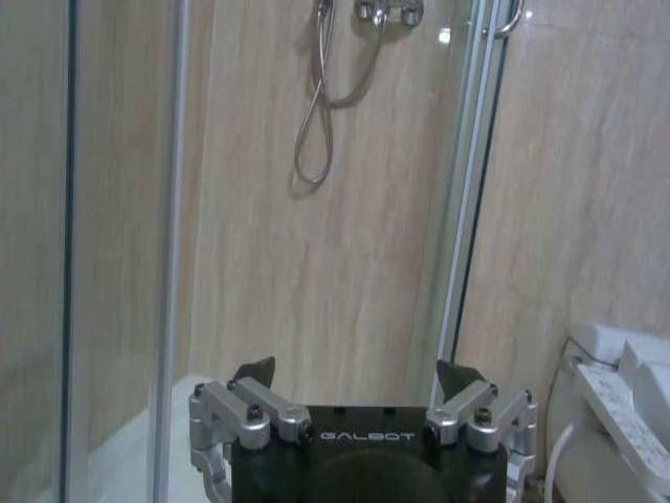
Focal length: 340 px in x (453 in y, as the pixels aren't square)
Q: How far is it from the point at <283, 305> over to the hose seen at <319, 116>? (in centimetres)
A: about 50.6 cm
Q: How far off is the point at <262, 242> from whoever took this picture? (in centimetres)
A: about 122.0 cm
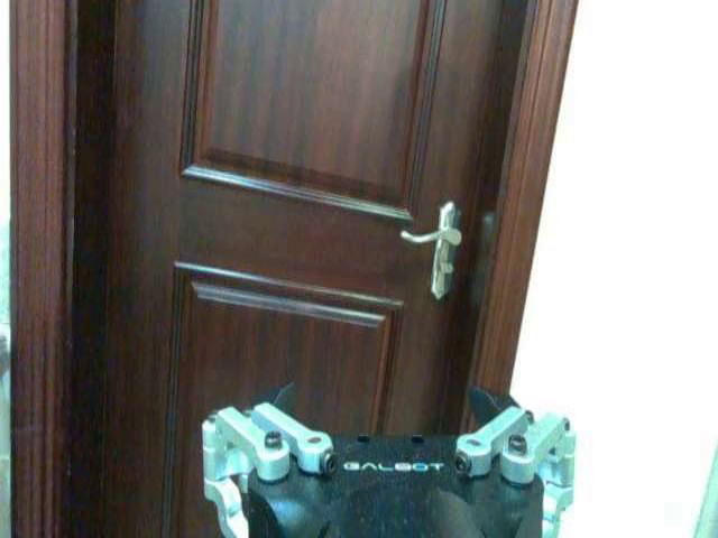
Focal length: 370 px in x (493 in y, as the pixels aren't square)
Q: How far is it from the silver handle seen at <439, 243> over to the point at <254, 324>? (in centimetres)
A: about 40.4 cm
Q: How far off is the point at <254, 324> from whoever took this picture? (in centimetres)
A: about 76.6 cm
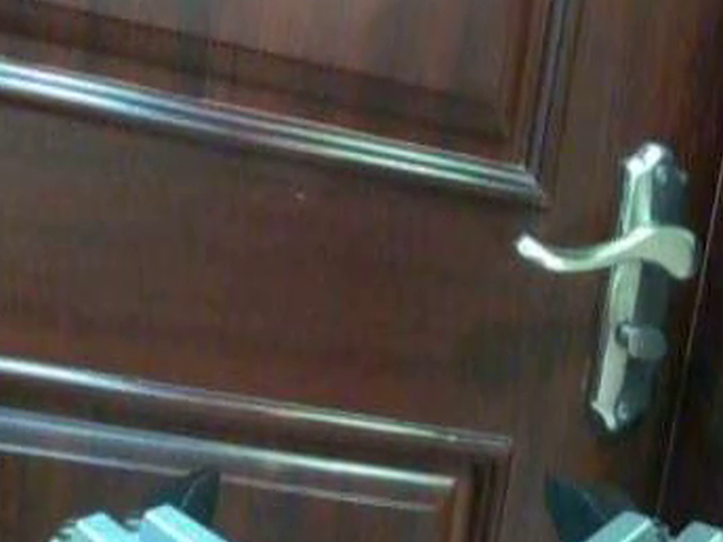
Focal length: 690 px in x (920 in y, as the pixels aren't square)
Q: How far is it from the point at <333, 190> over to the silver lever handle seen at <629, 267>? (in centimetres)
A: about 20.7 cm
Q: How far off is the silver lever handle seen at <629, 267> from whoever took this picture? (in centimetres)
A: about 47.7 cm
